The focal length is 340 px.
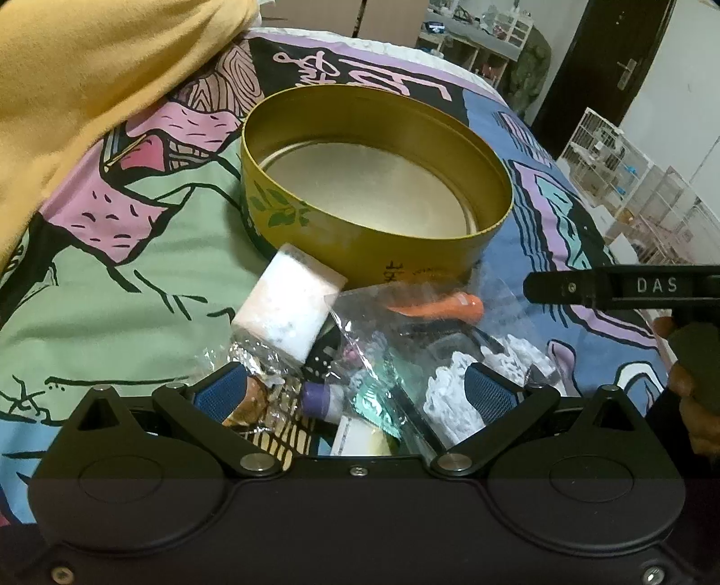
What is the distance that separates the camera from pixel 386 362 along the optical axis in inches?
8.36

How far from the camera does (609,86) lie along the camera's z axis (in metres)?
1.68

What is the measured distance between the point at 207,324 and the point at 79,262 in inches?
6.04

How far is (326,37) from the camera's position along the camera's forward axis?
0.76 m

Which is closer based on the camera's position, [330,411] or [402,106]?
[330,411]

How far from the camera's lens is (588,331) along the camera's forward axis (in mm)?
307

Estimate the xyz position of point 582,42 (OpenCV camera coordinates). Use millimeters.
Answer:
(1929, -2059, 1813)

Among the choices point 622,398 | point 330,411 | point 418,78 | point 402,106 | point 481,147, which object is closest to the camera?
point 622,398

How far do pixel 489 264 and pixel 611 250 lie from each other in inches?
60.24

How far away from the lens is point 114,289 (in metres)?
0.22

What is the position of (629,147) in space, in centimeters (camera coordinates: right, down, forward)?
(148.2, -73.8, 126.5)

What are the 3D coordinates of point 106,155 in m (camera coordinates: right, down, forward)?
(-0.309, -0.156, 0.304)

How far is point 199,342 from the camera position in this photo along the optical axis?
0.712ft

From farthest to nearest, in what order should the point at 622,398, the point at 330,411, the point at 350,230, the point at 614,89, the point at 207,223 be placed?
the point at 614,89 → the point at 207,223 → the point at 350,230 → the point at 330,411 → the point at 622,398

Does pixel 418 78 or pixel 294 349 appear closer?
pixel 294 349

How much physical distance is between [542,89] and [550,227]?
3054 mm

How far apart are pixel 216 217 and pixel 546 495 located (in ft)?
1.06

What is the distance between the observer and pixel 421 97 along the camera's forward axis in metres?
0.61

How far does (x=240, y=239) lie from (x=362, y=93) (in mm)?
256

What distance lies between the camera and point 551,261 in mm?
375

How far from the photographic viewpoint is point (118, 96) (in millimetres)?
305

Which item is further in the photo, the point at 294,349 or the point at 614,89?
the point at 614,89

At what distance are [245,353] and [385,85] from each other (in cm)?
61.7
